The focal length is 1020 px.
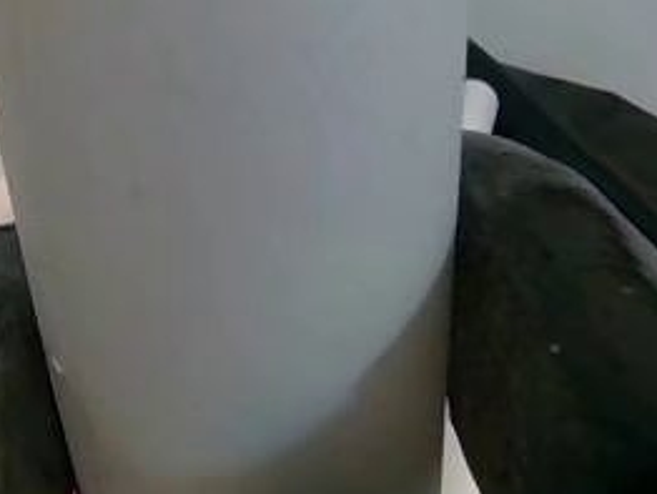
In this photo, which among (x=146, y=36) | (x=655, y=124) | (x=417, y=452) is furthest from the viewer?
(x=655, y=124)

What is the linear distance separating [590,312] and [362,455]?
0.020 metres

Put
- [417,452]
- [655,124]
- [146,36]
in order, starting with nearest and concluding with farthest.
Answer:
[146,36], [417,452], [655,124]

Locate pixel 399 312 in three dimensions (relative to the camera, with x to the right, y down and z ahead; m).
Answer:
(0.005, 0.004, 0.073)

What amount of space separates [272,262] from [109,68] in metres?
0.016

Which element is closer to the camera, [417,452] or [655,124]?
[417,452]

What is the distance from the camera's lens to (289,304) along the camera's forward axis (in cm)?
6.7

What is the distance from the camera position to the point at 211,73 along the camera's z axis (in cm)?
5.8

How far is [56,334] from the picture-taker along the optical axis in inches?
2.82

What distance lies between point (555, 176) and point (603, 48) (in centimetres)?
57.3

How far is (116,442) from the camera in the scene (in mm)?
75

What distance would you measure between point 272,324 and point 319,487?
16 mm

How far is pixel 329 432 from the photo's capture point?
0.244ft

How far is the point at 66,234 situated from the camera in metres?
0.065

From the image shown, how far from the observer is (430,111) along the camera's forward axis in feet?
0.220

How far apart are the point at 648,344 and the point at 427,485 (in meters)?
0.028

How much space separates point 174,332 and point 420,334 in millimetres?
19

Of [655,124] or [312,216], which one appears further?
[655,124]

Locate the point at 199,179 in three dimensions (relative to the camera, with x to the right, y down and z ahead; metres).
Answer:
(-0.008, -0.004, 0.061)

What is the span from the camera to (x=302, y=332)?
0.068 m

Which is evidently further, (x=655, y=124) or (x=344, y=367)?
(x=655, y=124)

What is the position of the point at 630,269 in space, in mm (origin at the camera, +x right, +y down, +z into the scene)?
(19, 1, 70)

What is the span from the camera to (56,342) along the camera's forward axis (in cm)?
7.2
